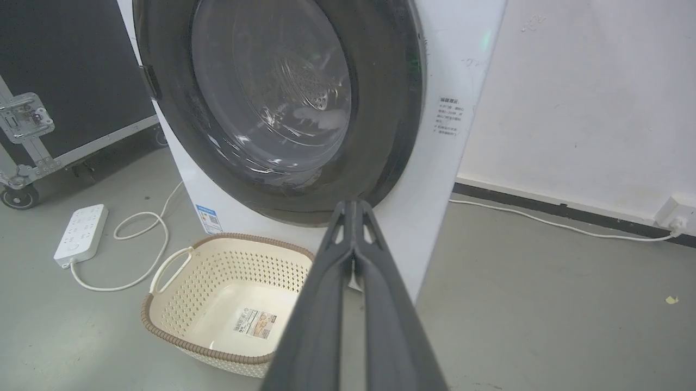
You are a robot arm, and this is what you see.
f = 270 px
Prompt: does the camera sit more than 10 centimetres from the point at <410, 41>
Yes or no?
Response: yes

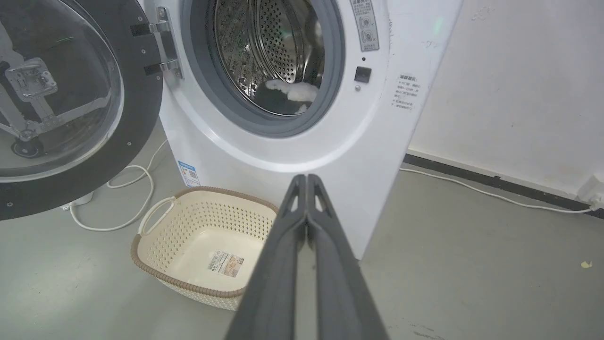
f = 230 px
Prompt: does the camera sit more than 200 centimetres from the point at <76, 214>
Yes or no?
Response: no

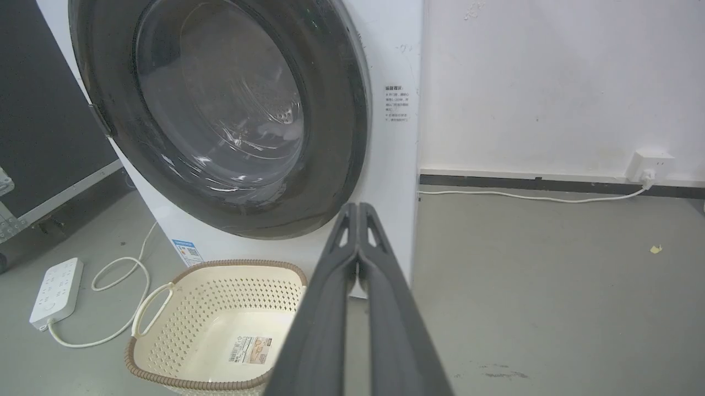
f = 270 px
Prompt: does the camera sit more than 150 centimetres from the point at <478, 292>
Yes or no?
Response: no

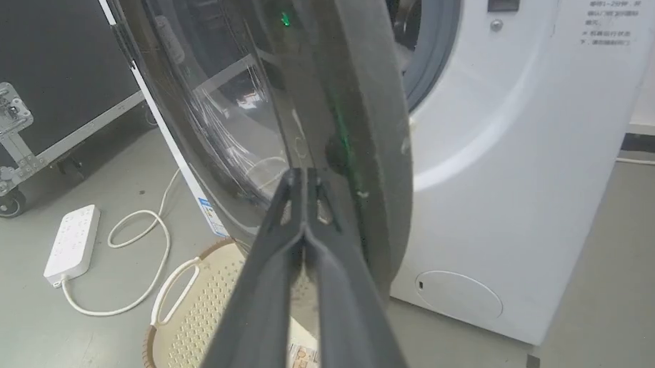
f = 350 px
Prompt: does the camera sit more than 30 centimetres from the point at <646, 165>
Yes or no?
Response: yes

